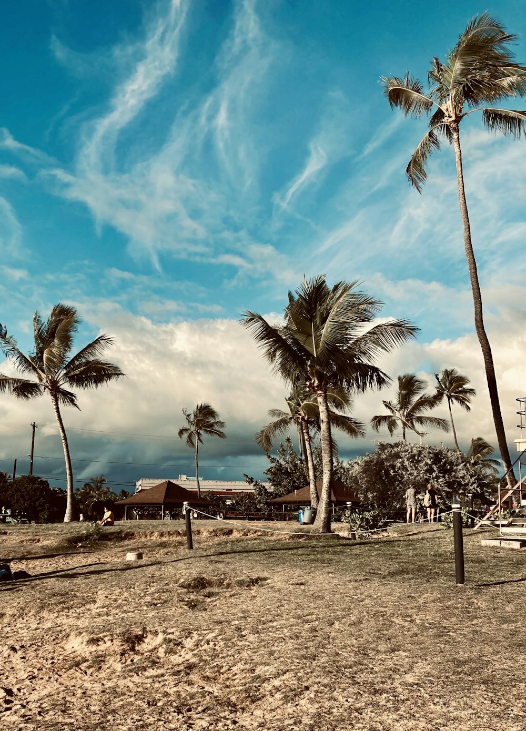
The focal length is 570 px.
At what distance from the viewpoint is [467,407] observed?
4569 centimetres

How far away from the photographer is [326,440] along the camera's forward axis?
1678 centimetres

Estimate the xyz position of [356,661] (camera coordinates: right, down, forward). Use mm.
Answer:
(789, 2492, 4754)

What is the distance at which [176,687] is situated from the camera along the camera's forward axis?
4785 millimetres

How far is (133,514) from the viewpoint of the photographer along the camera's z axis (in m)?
36.7

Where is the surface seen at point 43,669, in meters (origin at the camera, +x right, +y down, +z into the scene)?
(-2.24, 3.11, 5.77)

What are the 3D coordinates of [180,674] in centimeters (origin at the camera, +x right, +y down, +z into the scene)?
(-74, 276, 506)

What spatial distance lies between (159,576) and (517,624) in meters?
5.55

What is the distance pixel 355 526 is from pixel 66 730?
14.8 meters

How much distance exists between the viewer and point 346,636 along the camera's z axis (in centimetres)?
544

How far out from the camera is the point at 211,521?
22891mm

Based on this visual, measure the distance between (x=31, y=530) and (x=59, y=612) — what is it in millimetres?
13386

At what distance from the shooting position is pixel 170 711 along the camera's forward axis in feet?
14.1

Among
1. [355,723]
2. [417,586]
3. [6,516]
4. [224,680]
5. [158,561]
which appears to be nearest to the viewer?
[355,723]

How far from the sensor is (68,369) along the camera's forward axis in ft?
84.1

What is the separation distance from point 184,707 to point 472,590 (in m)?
4.25

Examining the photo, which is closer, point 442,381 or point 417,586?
point 417,586

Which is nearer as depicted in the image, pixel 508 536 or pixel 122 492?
pixel 508 536

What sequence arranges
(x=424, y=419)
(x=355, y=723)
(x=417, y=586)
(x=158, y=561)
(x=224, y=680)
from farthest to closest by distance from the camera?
1. (x=424, y=419)
2. (x=158, y=561)
3. (x=417, y=586)
4. (x=224, y=680)
5. (x=355, y=723)

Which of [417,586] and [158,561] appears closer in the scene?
[417,586]

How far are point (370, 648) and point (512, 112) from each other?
52.9 feet

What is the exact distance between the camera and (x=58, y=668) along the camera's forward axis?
5.75 m

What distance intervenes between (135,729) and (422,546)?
9.10 m
